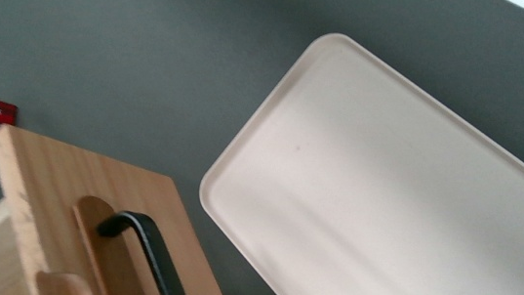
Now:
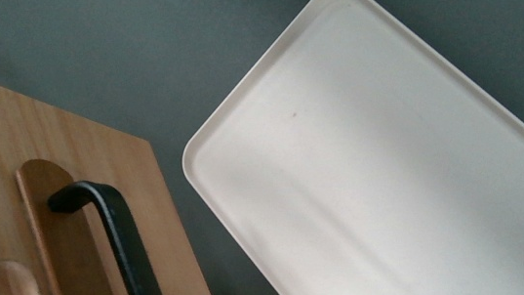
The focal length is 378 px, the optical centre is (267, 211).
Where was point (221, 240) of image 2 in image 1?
[236, 264]
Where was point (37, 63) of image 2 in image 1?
[70, 113]
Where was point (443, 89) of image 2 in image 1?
[428, 119]
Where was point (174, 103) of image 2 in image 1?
[191, 142]
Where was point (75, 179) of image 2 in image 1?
[116, 210]
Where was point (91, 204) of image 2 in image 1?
[130, 229]
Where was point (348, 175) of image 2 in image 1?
[348, 199]
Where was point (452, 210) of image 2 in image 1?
[444, 226]
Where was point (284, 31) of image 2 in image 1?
[285, 76]
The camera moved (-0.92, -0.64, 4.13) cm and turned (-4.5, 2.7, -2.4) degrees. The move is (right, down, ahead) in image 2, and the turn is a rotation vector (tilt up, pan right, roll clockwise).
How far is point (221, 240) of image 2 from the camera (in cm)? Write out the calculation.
In image 1: (236, 264)
Lens distortion: small
Corrected for the turn = (236, 264) rotated by (4.5, -2.7, 2.4) degrees = (217, 232)
Shift in y = 232 - 240 = -8 px, too small to triangulate
Depth ≈ 42.2 cm
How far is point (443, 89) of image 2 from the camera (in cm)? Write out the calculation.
In image 1: (428, 119)
Lens distortion: small
Corrected for the turn = (428, 119) rotated by (4.5, -2.7, 2.4) degrees = (415, 96)
Shift in x = 415 - 443 = -28 px
Pixels from centre = 415 - 267 = 148 px
Depth = (focal length * move right - pixels from centre * move ahead) / shift = (378 * (-0.92) - 148 * 4.13) / (-28) = (-347.76 - 611.24) / (-28) = -959 / (-28) = 34.2 cm
